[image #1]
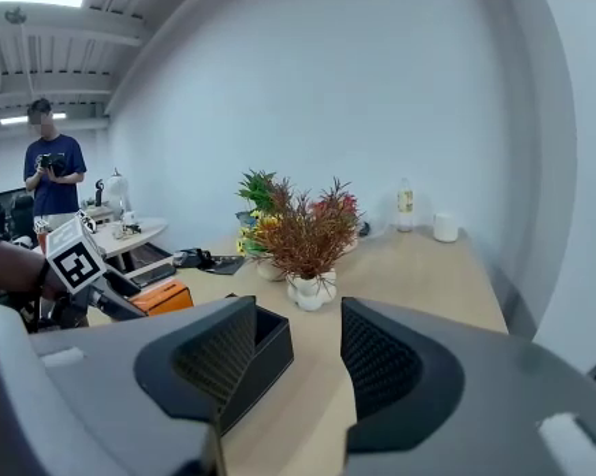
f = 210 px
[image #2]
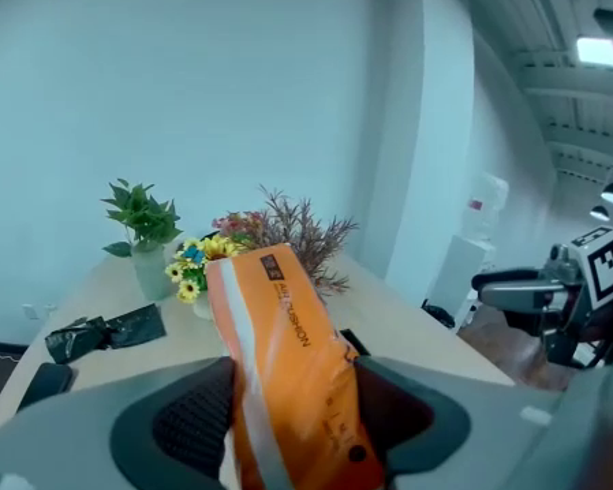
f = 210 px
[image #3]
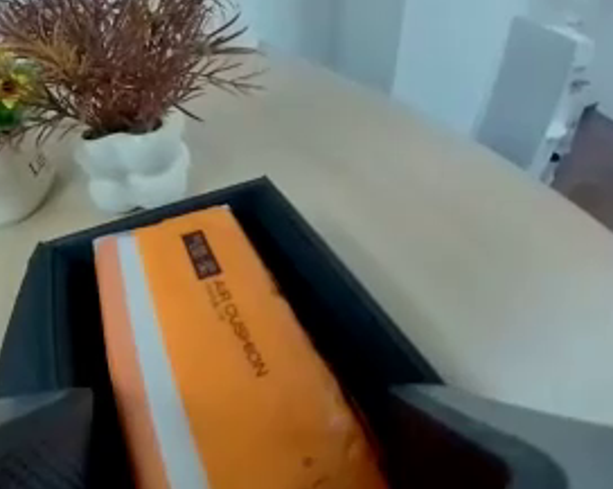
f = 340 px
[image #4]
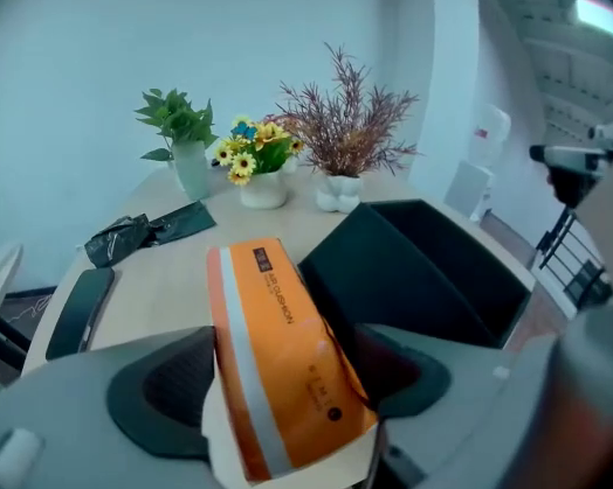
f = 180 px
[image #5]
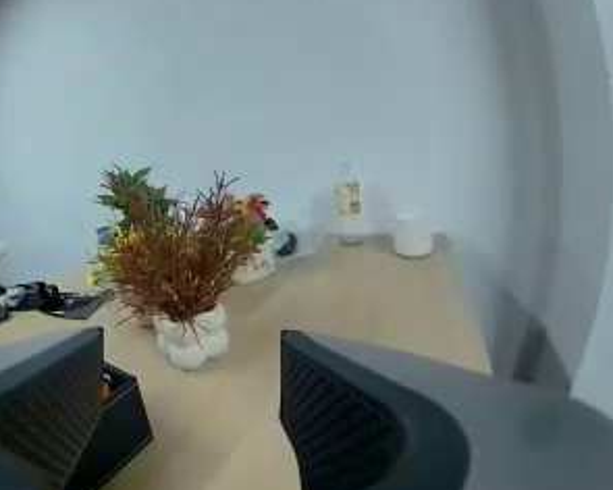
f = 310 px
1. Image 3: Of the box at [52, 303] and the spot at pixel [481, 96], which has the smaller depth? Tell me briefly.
The box at [52, 303], I think.
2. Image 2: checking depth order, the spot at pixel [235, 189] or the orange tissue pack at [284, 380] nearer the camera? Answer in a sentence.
That would be the orange tissue pack at [284, 380].
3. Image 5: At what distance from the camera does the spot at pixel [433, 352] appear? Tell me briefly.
Roughly 17.8 in.
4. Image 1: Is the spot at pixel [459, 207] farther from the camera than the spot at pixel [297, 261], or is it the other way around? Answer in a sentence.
I think the spot at pixel [459, 207].
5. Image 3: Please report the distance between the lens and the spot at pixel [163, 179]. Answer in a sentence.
It's 10.8 in away.
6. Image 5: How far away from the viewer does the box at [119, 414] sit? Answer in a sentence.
That's 10.1 in.
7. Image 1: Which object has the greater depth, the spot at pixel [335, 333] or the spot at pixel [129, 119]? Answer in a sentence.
The spot at pixel [129, 119] is the farther one.
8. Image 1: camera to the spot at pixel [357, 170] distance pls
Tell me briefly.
34.8 in.
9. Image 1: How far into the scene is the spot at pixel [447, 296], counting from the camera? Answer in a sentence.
It's 16.0 in away.
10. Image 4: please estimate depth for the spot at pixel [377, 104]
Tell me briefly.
10.1 in from the camera.
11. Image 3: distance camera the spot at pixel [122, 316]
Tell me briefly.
3.5 in.
